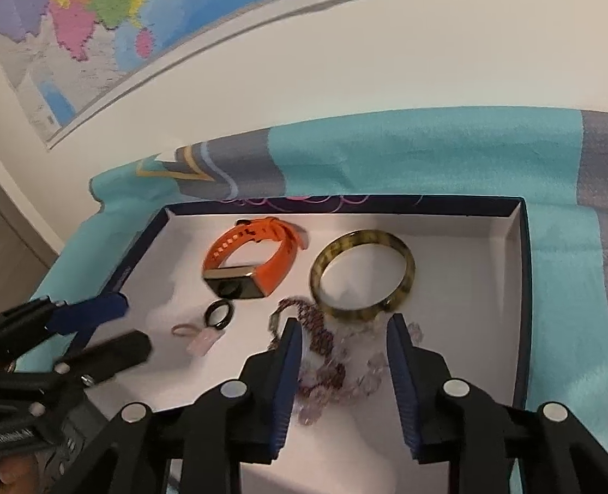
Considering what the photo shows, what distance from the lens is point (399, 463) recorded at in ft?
0.388

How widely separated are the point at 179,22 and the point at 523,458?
0.364m

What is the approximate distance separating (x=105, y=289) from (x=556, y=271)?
33.0 cm

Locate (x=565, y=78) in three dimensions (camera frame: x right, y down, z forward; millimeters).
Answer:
(171, -115, 151)

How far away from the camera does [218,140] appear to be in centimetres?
32.7

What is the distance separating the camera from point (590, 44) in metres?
0.123

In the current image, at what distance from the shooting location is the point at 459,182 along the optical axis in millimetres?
227

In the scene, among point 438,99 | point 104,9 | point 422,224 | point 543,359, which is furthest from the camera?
point 104,9

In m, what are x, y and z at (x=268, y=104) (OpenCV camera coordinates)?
(-0.035, -0.128, 0.283)

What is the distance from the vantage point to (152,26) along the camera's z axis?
25.5 cm

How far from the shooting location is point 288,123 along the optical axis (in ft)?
0.947

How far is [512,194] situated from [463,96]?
81 mm

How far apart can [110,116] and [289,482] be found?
478mm

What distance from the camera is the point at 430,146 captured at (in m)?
0.221

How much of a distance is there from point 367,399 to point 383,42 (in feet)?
0.737

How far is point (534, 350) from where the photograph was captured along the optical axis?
0.405 ft

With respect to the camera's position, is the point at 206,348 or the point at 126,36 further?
the point at 126,36

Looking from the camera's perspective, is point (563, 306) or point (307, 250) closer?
point (563, 306)

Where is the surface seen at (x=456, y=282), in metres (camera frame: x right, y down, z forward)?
(0.081, 0.019, 0.165)

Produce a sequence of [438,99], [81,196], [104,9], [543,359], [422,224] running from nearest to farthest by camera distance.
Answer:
1. [543,359]
2. [422,224]
3. [438,99]
4. [104,9]
5. [81,196]

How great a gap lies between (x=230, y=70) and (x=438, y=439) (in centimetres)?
30.7

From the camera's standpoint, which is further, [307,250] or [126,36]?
[126,36]

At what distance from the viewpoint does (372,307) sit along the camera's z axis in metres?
0.167
